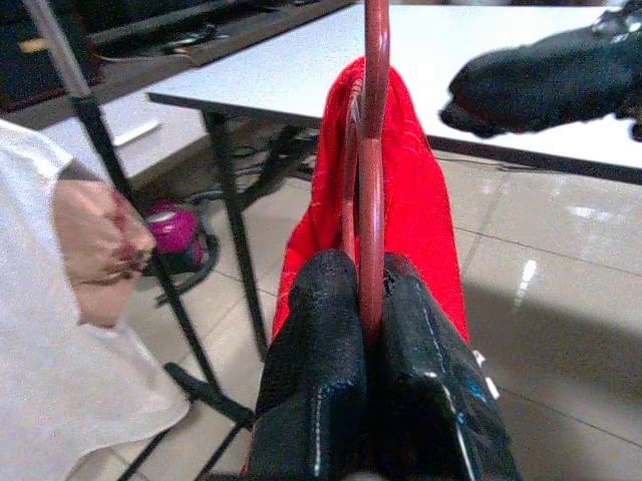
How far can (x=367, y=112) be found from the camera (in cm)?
7.3

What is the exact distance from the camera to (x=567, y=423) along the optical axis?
840 mm

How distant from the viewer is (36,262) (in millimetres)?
426

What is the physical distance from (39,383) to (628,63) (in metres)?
0.680

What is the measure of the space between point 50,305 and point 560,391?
97.6 centimetres

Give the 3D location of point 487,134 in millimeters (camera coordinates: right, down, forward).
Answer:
(67, -45, 164)

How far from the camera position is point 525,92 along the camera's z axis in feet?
0.468

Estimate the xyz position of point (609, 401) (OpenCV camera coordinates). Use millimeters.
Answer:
(618, 336, 866)

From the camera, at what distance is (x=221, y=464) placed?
83.6 cm

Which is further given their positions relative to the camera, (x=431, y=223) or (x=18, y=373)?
(x=18, y=373)

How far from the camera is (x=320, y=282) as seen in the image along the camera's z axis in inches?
2.86

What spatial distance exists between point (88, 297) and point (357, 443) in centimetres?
46.6

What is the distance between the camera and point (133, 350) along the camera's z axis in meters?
0.565

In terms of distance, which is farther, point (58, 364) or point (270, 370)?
point (58, 364)

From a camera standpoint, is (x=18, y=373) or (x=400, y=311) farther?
(x=18, y=373)

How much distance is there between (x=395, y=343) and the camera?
0.062 meters

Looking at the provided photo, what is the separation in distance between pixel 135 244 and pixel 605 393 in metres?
0.988

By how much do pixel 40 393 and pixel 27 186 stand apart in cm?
33.0

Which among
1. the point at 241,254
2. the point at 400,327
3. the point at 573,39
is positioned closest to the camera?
the point at 400,327

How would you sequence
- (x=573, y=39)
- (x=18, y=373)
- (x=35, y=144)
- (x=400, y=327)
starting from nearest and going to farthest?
(x=400, y=327) → (x=573, y=39) → (x=35, y=144) → (x=18, y=373)

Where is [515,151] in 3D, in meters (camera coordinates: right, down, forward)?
(0.175, -0.085, 0.365)

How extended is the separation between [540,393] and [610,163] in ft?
2.359

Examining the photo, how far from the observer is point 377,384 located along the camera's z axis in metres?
0.064
